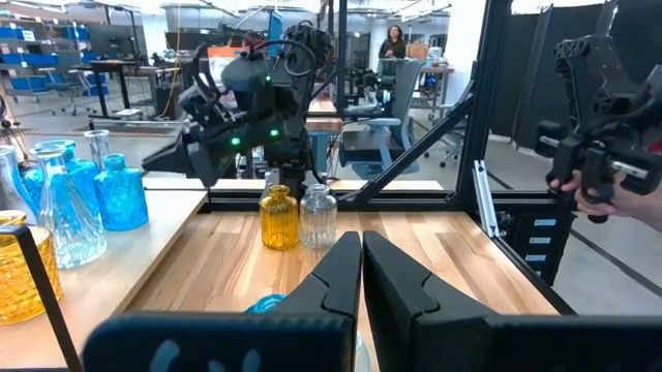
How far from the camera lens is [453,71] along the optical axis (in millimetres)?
4326

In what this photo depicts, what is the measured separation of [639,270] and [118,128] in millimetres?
5456

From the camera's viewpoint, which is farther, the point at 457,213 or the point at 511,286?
the point at 457,213

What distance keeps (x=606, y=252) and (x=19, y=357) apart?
2.685 metres

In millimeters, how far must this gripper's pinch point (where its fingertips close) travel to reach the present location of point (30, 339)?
378

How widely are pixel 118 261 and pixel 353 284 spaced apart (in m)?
0.467

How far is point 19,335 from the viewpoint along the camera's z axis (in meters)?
0.317

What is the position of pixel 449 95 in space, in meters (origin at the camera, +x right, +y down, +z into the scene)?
(1.542, -1.239, 4.429)

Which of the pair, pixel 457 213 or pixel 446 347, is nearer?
pixel 446 347

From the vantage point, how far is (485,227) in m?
0.616

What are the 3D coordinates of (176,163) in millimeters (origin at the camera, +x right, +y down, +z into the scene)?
(-222, -36, 474)

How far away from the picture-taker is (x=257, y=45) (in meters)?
0.493

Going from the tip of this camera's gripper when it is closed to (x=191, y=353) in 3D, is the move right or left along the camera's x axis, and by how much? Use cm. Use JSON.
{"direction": "left", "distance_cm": 2.5}

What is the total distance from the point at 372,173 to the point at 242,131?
5.343 feet

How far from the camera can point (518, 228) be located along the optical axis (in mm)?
706

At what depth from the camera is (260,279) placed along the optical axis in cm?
47.8

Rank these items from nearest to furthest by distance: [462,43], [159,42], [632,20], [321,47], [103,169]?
1. [103,169]
2. [321,47]
3. [632,20]
4. [462,43]
5. [159,42]

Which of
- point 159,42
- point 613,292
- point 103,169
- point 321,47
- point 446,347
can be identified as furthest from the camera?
point 159,42

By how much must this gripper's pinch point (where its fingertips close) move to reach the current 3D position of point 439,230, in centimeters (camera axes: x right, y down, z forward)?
(18.6, 5.9, 51.0)

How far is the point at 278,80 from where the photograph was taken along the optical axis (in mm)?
582

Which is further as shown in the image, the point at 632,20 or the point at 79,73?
the point at 79,73

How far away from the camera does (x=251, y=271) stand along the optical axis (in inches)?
19.52

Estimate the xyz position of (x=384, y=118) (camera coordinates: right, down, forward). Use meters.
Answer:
(0.293, -0.406, 1.925)

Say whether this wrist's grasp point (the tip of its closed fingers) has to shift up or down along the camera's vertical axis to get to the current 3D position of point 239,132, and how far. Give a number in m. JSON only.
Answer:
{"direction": "up", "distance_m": 0.100}

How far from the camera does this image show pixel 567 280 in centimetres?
179.7

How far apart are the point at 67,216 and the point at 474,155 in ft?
2.171

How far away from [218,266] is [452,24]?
15.663 feet
